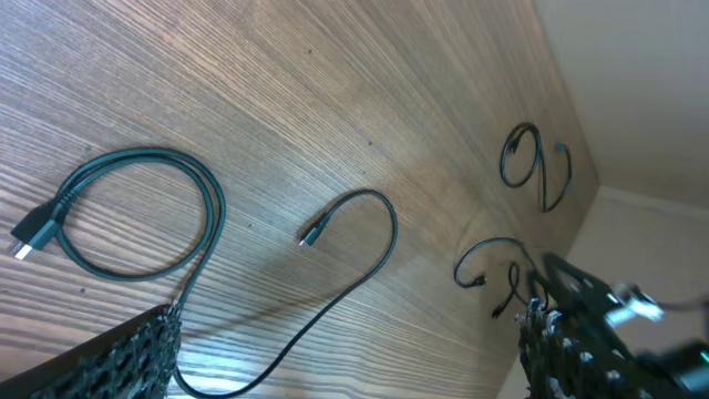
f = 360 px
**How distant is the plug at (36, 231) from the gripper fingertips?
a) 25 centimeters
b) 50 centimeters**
a

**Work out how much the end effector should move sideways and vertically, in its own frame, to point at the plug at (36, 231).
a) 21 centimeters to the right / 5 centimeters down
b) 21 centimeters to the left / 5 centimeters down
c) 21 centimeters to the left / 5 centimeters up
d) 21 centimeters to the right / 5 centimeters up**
b

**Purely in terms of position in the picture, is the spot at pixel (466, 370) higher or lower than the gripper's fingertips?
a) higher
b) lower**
b

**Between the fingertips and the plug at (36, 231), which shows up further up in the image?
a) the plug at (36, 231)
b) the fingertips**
a

